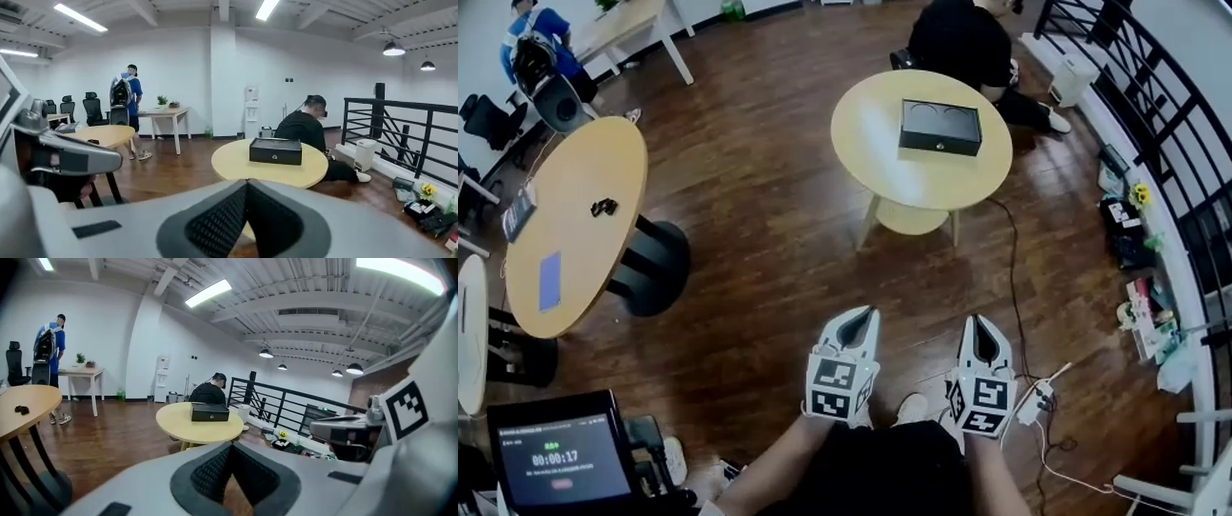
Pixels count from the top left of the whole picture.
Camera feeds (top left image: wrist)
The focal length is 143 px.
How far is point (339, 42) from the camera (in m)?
3.385
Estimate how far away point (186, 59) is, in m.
3.036
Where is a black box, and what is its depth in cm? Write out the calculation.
Position in the image: (275, 150)
Endpoints: (250, 148), (301, 153)
Apparent size = √((301 − 250)² + (153 − 148)²) = 51 px
Actual size ≈ 23.1 cm
Distance from the camera = focal length × actual size / apparent size = 143 × 23.1 / 51 = 64.8 cm
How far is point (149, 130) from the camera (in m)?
3.077
